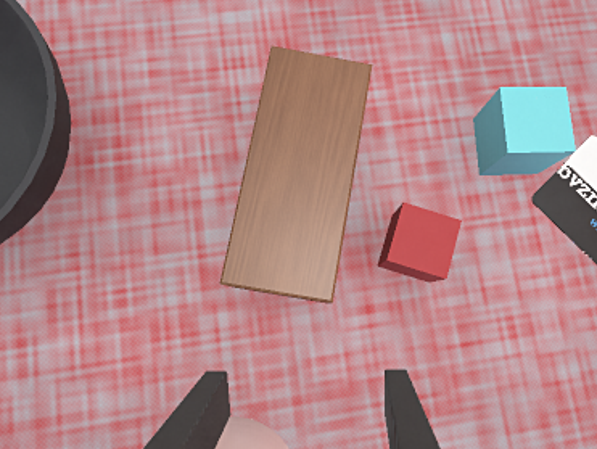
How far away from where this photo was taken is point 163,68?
0.224m

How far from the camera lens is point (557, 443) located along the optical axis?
0.177m

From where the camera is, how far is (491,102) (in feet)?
0.622

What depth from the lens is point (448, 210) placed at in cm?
20.3

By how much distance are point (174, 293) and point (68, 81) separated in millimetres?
125

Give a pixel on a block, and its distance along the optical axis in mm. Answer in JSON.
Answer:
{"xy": [298, 176], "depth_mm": 172}

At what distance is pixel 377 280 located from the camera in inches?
7.75

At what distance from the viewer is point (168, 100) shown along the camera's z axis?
22.1cm

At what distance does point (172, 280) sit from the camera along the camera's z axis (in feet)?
0.661

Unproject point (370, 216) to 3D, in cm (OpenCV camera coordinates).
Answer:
(3.8, -0.4, 20.4)

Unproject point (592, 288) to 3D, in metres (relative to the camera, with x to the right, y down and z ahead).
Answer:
(0.152, 0.033, 0.191)

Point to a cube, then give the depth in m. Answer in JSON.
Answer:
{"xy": [419, 243], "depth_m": 0.172}

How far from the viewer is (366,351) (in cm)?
19.0
